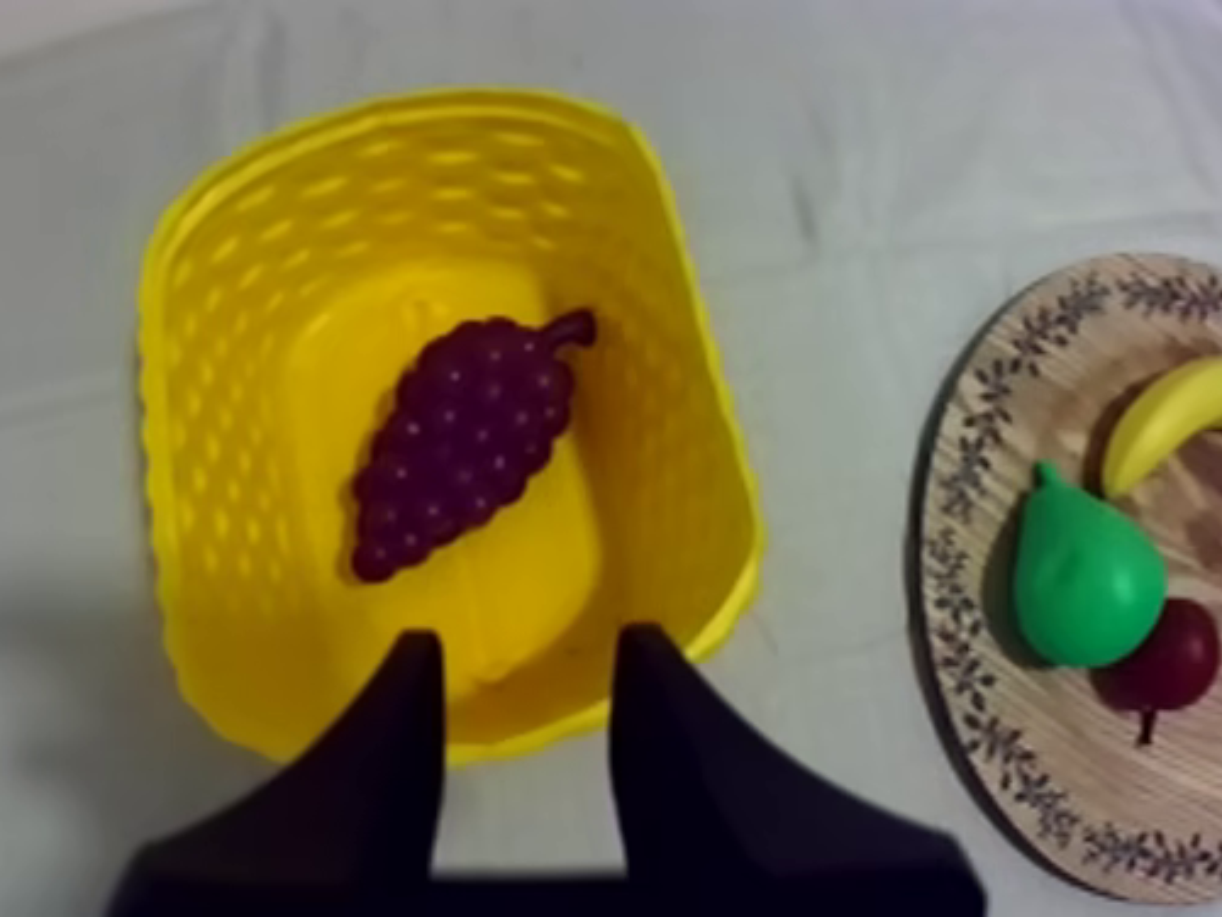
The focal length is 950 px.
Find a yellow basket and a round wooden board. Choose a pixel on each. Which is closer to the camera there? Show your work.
Yellow basket: pixel (440, 208), depth ≈ 39.5 cm
Round wooden board: pixel (1174, 820), depth ≈ 33.4 cm
Depths: 33.4 < 39.5
Closer: round wooden board
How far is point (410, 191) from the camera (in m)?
0.38
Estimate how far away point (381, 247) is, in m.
0.41
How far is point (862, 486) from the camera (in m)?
0.40
